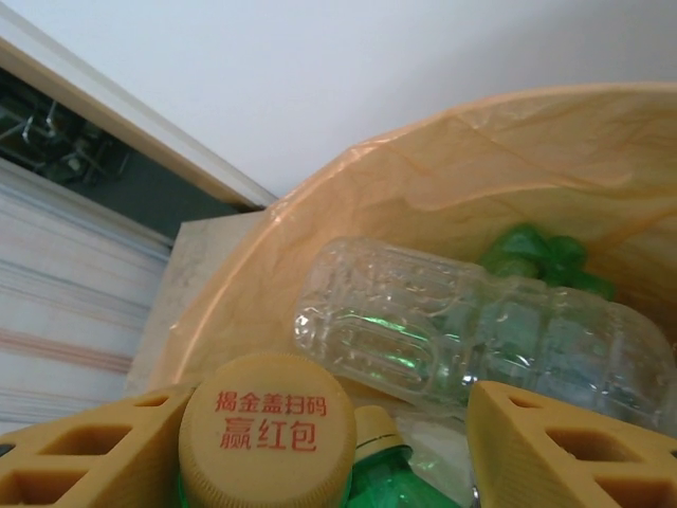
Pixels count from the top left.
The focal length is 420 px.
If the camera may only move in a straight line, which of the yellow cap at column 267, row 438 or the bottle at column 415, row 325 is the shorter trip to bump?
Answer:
the yellow cap
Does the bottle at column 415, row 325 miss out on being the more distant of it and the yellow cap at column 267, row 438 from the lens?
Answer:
no
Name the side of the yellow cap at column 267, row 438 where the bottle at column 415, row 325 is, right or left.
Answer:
right
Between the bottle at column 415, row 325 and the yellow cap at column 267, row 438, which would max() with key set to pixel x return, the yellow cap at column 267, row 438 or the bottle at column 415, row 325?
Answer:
the bottle
